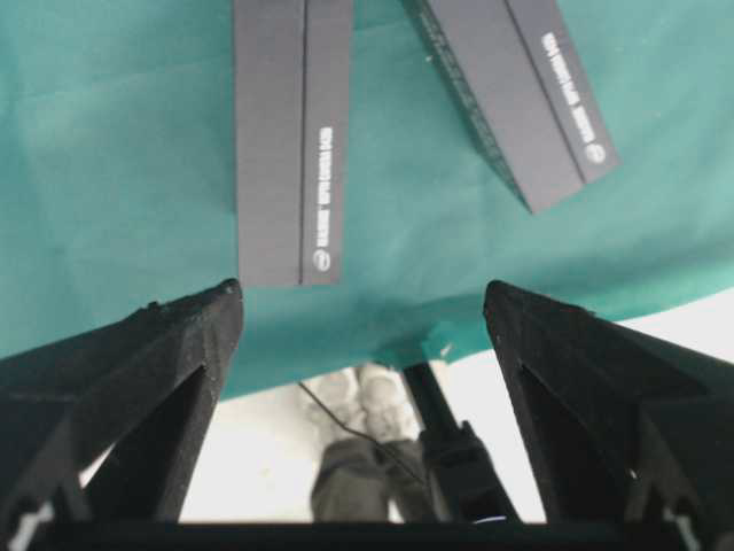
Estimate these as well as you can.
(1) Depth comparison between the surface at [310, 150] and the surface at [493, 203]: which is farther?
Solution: The surface at [493, 203]
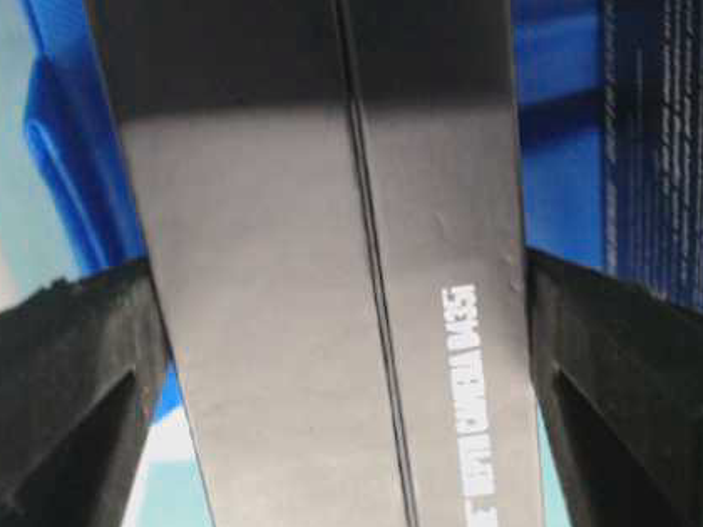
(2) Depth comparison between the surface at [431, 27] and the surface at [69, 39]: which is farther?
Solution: The surface at [69, 39]
